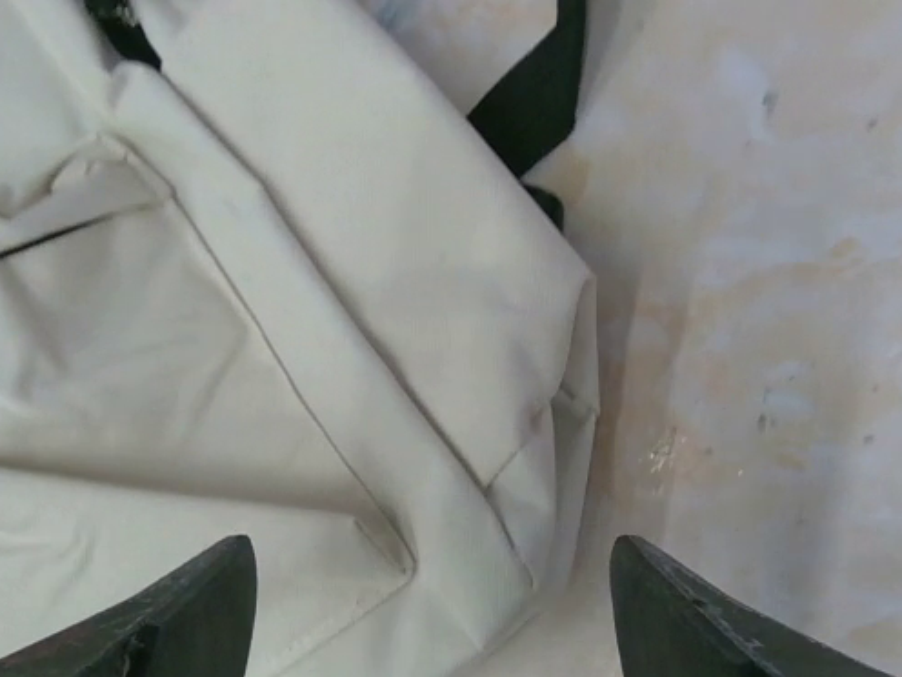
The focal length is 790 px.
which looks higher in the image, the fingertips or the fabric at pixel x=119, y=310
The fabric at pixel x=119, y=310.
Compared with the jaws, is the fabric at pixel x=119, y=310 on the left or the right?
Left.
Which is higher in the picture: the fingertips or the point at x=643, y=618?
The fingertips.
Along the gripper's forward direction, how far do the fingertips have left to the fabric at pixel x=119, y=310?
4.2 in.
